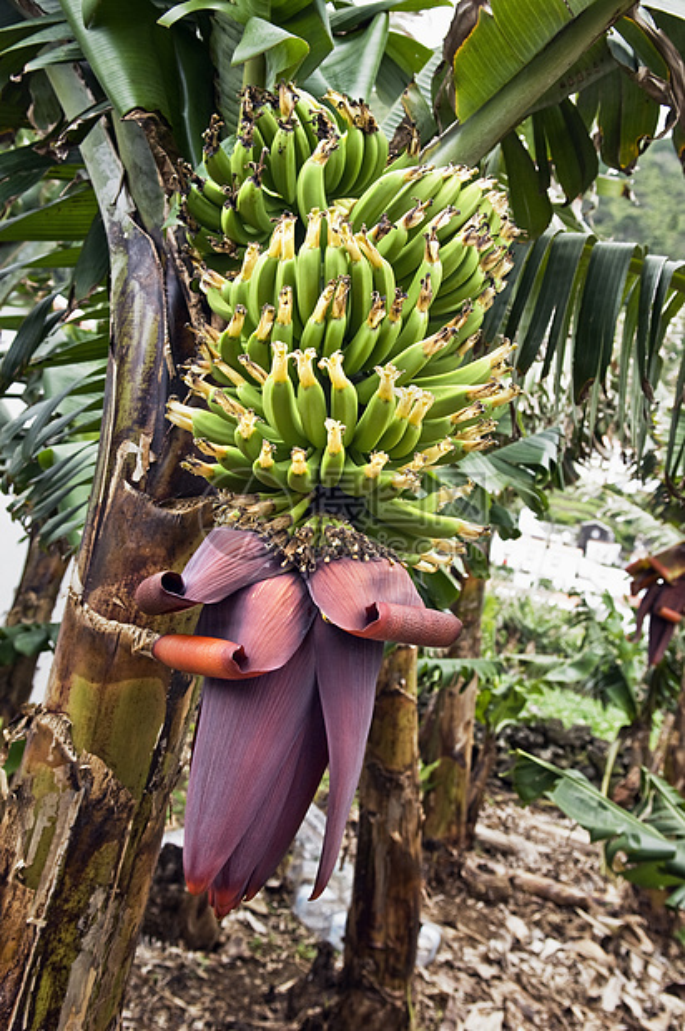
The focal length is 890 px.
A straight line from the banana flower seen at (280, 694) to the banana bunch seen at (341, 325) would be 36.5 centimetres long.
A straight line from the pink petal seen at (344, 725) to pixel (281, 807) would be 10.1 centimetres long.
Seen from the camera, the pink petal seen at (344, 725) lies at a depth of 81.8 centimetres.
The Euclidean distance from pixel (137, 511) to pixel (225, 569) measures 25.1 centimetres.
